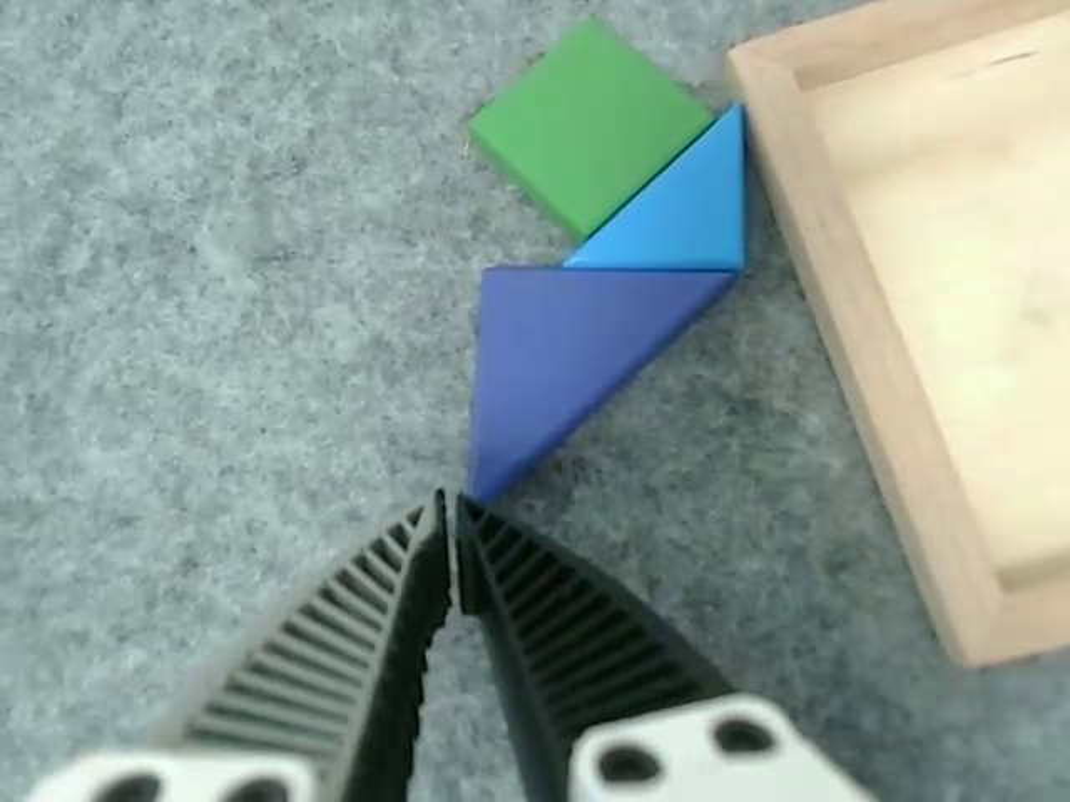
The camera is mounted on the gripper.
Query: How wide do my fingers need to spread to hold the green square at (x=587, y=122)? In centimetres, please.
Result: 3.6
Query: What's the spatial distance between the green square at (x=587, y=122) and the light blue triangle at (x=686, y=211)? In centimetres, please.
Result: 2.7
Query: Where along the depth axis is the light blue triangle at (x=686, y=211), counting from the camera? In centimetres, please.
Result: 14.2
